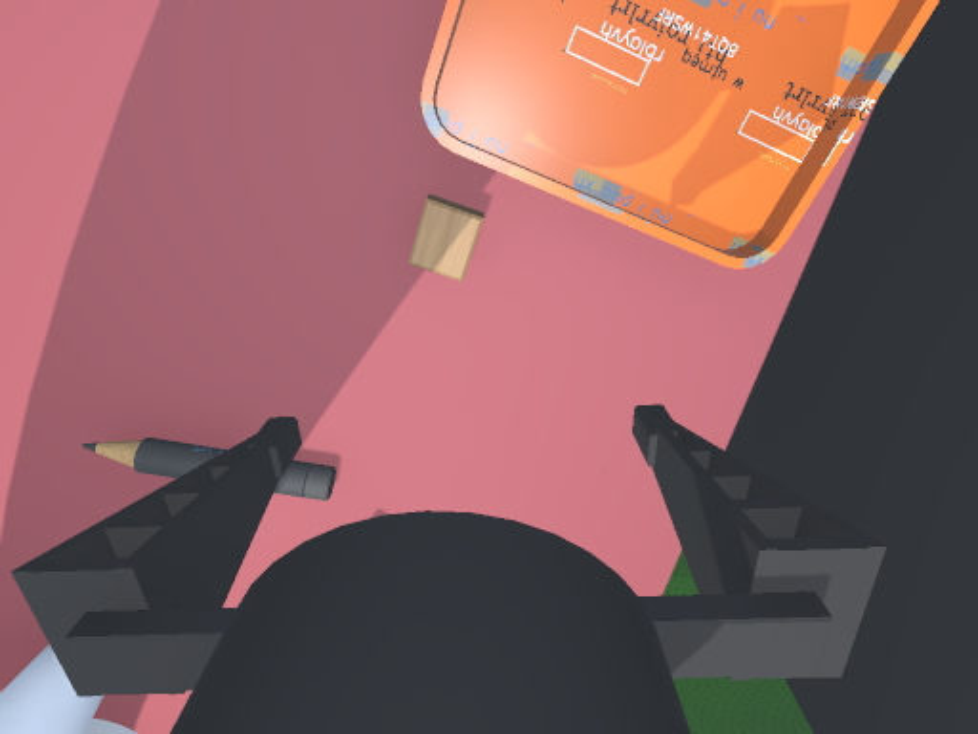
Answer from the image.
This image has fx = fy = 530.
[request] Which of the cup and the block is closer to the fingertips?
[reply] The block.
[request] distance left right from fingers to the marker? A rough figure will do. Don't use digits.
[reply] Fifteen centimetres to the left.
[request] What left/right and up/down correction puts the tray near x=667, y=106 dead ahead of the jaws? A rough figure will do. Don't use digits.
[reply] Eight centimetres to the right / nine centimetres up.
